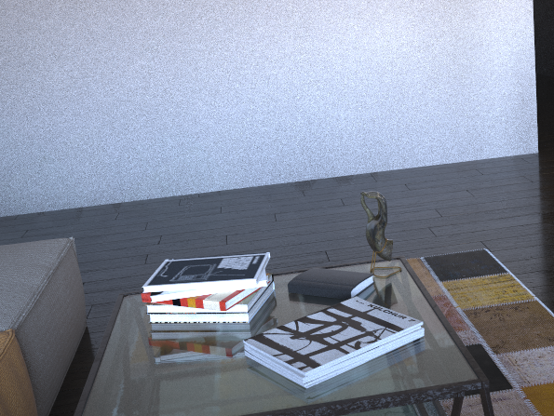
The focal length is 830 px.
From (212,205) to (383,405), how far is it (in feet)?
10.8

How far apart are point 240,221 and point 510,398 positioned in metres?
2.34

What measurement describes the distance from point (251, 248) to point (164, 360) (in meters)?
2.10

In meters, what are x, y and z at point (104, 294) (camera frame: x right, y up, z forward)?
(-0.70, -0.35, 3.47)

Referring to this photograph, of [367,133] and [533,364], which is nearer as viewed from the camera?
[533,364]

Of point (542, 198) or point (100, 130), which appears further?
point (100, 130)

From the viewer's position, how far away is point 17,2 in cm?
475

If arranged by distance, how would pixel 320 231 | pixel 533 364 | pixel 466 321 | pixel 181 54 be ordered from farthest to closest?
pixel 181 54, pixel 320 231, pixel 466 321, pixel 533 364

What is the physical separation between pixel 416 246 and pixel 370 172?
5.11 ft

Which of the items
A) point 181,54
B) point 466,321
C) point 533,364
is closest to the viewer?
point 533,364

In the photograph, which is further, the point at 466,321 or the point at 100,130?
the point at 100,130

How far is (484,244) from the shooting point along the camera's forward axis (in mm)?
3509

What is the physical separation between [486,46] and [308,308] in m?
3.46

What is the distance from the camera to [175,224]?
4417 mm

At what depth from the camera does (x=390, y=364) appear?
1605mm

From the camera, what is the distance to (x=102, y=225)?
4569mm

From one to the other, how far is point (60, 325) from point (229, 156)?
2526 millimetres

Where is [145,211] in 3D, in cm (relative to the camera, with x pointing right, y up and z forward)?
(-74, -2, 477)

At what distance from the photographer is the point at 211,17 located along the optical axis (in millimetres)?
4821

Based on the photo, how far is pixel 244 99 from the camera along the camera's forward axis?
495 centimetres

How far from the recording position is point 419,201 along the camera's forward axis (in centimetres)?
431

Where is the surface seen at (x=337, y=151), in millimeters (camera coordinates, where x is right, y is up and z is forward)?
(373, 349, 5056)

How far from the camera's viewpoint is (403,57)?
16.2 feet
